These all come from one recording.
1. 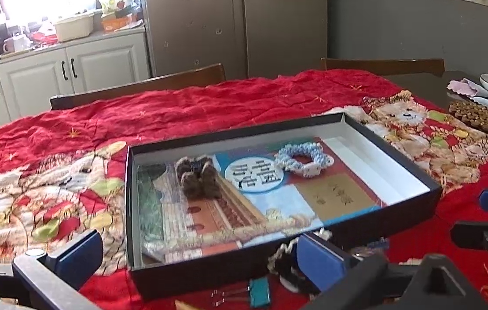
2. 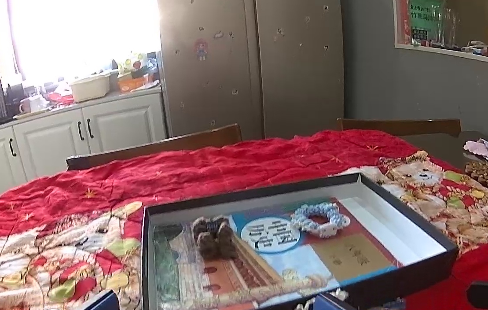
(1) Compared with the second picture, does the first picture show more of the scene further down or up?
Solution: down
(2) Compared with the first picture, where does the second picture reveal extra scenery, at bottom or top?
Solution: top
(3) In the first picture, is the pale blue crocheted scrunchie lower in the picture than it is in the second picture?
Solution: no
